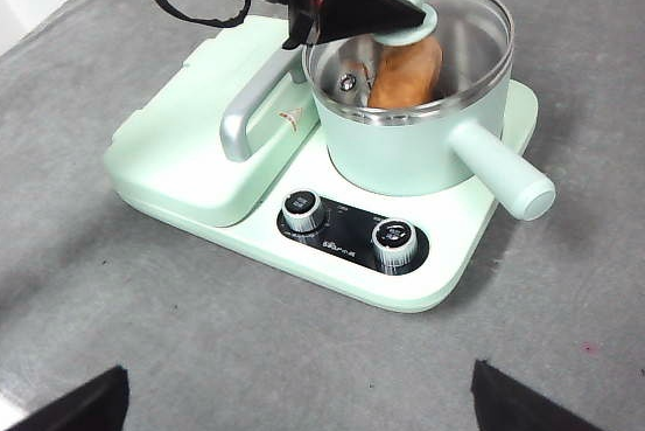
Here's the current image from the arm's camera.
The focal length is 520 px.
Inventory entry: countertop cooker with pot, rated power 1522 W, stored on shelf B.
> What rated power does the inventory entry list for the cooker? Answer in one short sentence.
The rated power is listed as 1522 W.
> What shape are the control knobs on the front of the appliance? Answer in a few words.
Round, like short cylinders
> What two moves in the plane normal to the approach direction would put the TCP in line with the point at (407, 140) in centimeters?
7.8 to the right / 1.1 up
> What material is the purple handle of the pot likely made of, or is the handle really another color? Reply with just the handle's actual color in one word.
Green
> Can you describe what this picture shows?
A pale green countertop cooking appliance with a lidded section and a pot sits on a gray surface, with a brown item in the pot and a dark gripper reaching over it.
